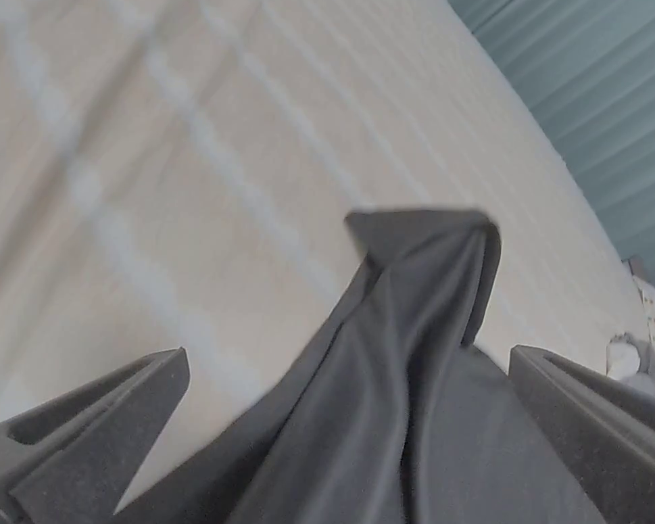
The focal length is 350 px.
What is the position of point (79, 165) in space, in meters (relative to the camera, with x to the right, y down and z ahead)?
(-0.113, -0.038, 0.136)

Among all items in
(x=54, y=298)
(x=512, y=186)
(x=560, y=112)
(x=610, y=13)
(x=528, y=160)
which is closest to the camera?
(x=54, y=298)

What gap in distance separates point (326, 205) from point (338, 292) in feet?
0.192

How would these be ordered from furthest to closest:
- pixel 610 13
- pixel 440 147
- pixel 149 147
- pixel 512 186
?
pixel 610 13, pixel 512 186, pixel 440 147, pixel 149 147

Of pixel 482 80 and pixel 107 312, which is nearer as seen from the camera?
pixel 107 312

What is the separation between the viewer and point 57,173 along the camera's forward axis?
0.422 feet

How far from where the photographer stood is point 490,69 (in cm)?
84.3

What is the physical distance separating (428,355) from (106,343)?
178 millimetres

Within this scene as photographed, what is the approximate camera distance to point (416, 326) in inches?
8.49

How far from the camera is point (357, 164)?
26.3cm

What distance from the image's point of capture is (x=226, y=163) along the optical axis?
189mm

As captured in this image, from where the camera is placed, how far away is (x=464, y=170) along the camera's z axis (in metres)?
0.393

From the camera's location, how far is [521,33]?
1059 millimetres

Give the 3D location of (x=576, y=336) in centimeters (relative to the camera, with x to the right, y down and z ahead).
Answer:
(35.2, 12.2, 44.1)

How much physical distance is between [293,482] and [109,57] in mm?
231

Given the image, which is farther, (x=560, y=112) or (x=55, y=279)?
(x=560, y=112)

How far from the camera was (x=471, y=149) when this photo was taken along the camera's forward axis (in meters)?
0.438

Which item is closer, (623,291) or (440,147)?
(440,147)

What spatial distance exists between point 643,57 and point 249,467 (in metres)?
1.639

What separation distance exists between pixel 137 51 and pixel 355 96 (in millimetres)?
195

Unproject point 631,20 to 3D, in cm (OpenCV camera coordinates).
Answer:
(113.8, -83.2, 80.9)

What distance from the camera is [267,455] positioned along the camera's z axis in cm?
14.3

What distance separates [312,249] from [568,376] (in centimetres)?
15.4
